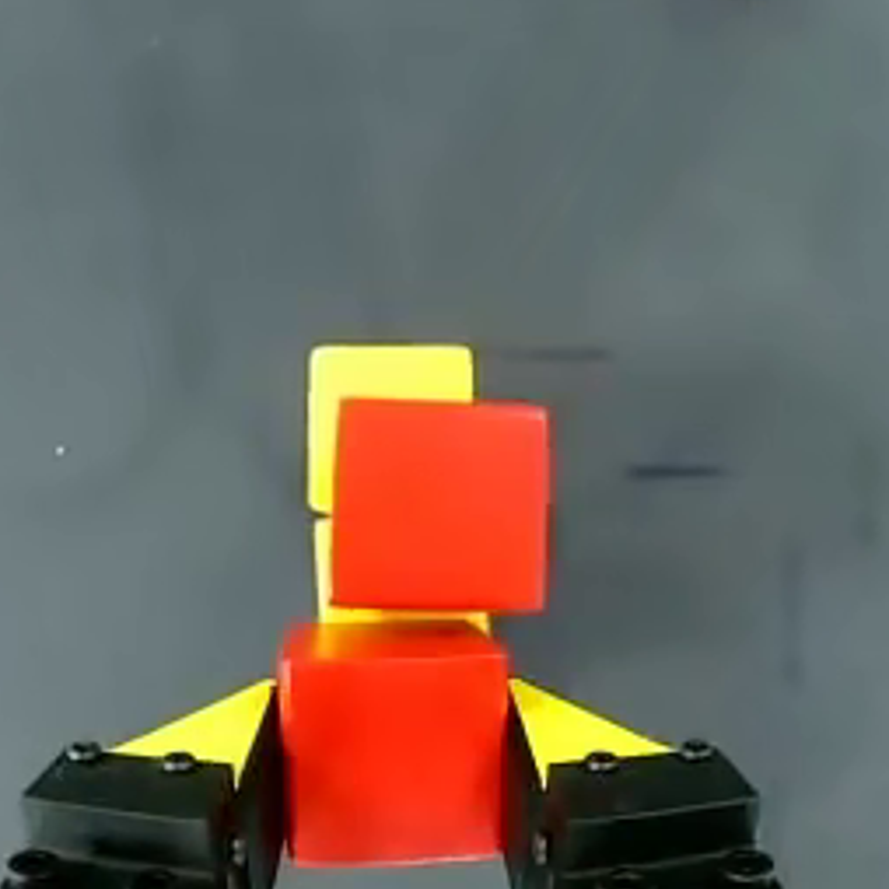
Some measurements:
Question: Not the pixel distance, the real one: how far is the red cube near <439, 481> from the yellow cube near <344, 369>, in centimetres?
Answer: 3.8

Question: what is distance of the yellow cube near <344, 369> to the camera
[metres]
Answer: 0.133

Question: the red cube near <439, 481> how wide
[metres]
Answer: 0.030

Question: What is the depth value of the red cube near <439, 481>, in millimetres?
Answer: 104

